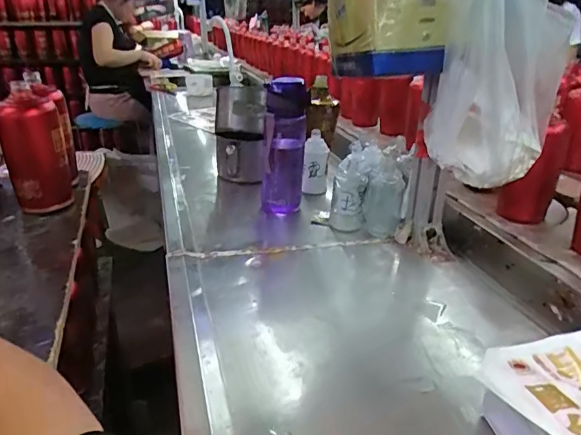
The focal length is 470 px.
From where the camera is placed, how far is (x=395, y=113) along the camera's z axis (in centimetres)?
121.0

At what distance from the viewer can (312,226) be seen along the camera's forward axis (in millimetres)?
779

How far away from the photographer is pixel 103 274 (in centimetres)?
95.5

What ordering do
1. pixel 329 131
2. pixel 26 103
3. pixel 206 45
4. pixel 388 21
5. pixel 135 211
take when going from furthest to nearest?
pixel 206 45
pixel 135 211
pixel 329 131
pixel 26 103
pixel 388 21

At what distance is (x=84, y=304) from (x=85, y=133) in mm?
1884

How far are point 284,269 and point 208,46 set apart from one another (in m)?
2.084

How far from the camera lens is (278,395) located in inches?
16.87

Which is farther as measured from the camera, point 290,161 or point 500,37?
point 290,161

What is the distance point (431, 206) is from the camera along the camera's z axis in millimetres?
702

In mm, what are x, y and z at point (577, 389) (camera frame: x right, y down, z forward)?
(229, 137, 374)

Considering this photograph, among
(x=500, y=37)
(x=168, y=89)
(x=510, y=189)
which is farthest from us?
(x=168, y=89)

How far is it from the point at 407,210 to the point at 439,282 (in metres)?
0.132

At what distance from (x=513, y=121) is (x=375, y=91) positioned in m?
0.739

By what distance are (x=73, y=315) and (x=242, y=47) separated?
182.8cm

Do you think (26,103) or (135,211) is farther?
(135,211)

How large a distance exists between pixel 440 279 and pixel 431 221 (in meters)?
0.090

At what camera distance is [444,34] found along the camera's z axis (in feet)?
1.786

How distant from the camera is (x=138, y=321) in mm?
1427

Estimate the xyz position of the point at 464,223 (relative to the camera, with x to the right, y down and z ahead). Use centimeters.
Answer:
(27.6, 1.0, 74.0)

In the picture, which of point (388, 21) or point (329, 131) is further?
point (329, 131)

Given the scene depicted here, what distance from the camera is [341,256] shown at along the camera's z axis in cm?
73.1

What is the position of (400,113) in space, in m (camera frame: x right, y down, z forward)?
(0.282, -0.265, 1.198)

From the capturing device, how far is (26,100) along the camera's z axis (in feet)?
2.135
